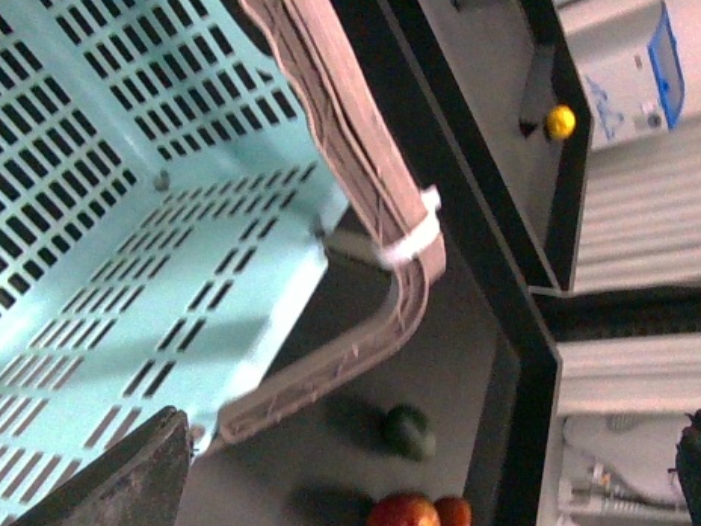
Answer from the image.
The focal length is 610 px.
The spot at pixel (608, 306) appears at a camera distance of 101.8 cm.
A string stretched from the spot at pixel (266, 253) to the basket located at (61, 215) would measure 17.1 cm.
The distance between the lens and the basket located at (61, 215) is 43.9 cm.
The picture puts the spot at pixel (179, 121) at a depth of 48.1 cm.
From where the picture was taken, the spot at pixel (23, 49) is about 44.3 cm away.
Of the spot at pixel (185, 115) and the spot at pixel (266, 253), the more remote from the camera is the spot at pixel (185, 115).
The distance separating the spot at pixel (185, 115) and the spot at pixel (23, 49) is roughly 11.6 cm.
